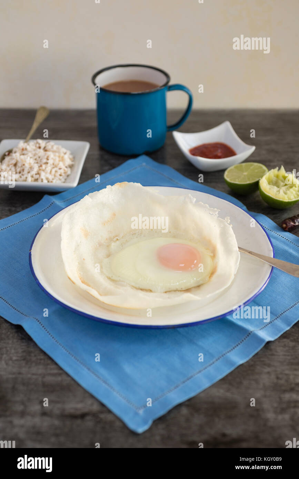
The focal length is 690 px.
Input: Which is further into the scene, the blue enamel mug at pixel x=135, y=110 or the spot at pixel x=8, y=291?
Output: blue enamel mug at pixel x=135, y=110
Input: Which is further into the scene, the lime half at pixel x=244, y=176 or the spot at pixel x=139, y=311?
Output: lime half at pixel x=244, y=176
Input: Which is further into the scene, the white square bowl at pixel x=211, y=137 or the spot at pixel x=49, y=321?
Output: white square bowl at pixel x=211, y=137
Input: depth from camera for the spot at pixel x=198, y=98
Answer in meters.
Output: 0.909
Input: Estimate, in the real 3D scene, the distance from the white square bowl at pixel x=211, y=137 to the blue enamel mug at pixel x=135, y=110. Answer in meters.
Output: 0.102
